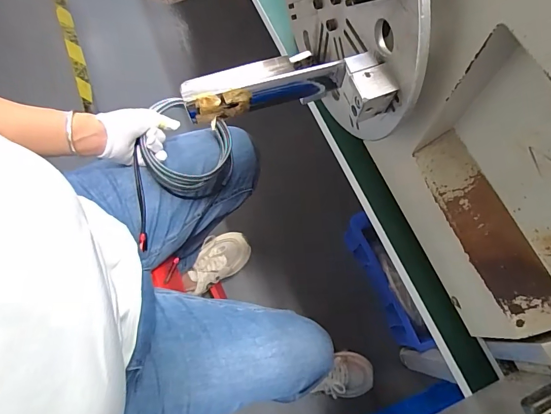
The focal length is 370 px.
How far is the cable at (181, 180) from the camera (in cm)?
58.5
